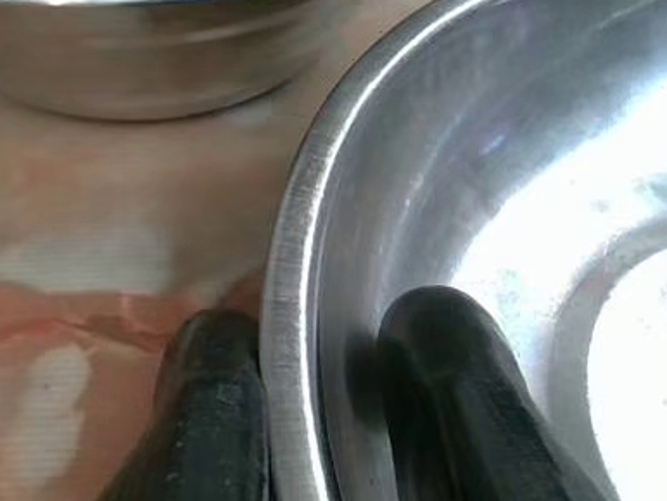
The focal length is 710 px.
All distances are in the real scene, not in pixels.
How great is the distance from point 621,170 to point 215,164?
8.3 cm

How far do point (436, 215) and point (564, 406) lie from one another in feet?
0.130

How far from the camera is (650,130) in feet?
0.499

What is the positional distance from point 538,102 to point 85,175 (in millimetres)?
88

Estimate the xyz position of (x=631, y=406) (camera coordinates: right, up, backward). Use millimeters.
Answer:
(51, -27, -122)

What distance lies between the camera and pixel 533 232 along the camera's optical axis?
0.139 m

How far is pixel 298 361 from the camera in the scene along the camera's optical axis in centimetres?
8.1

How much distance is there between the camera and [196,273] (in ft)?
0.408

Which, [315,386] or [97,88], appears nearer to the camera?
[315,386]

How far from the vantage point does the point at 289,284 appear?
0.283 feet

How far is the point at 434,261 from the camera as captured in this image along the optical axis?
127 millimetres

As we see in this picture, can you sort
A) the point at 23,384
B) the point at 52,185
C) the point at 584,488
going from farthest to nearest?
the point at 52,185 → the point at 23,384 → the point at 584,488

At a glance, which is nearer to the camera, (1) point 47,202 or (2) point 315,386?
(2) point 315,386

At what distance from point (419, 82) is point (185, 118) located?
0.175 feet

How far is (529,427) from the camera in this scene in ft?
0.227

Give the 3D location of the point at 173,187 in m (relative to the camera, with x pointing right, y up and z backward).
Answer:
(-0.031, 0.012, -0.136)

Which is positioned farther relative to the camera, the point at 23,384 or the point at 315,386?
the point at 23,384

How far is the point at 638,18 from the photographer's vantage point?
0.142 metres

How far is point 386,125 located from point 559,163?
0.051 metres

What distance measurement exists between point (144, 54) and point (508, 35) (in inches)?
2.48

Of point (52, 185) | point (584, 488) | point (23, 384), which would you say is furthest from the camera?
point (52, 185)

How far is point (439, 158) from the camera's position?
0.412 feet

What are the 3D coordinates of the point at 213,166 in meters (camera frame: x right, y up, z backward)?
(-0.024, 0.017, -0.141)
